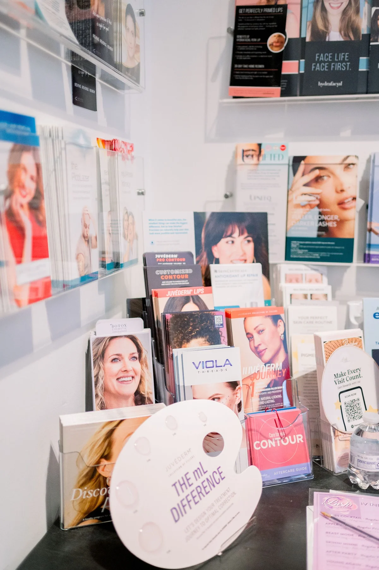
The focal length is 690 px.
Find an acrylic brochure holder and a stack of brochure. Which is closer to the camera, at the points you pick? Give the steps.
Acrylic brochure holder: at (280, 444), depth ≈ 108.5 cm
Stack of brochure: at (70, 205), depth ≈ 94.9 cm
Comparison: 94.9 < 108.5
Closer: stack of brochure
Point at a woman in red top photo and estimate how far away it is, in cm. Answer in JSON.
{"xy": [27, 222], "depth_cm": 84.9}
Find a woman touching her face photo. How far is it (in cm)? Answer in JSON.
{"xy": [324, 194], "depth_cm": 137.4}
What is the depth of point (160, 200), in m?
1.455
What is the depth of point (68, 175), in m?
0.935
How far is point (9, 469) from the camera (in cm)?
90.0
